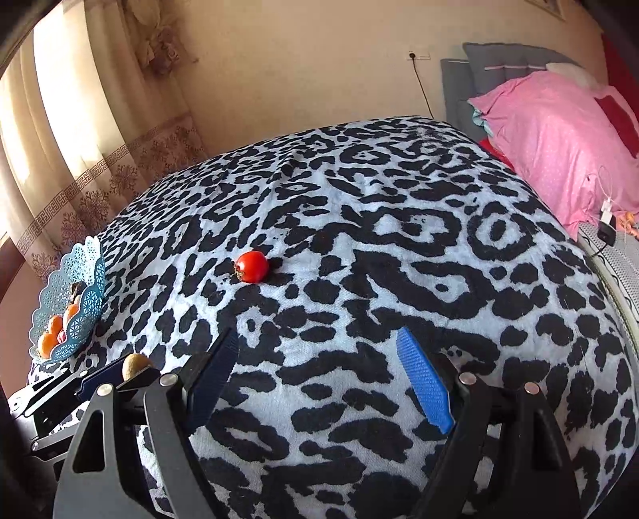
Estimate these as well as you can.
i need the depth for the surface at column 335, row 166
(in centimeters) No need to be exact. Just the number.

30

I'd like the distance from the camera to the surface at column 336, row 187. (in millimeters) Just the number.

264

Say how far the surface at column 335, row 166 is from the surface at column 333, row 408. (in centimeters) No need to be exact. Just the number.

28

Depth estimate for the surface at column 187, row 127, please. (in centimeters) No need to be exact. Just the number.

130

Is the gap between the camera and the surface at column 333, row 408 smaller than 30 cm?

Yes.

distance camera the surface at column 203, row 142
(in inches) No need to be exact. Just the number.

57

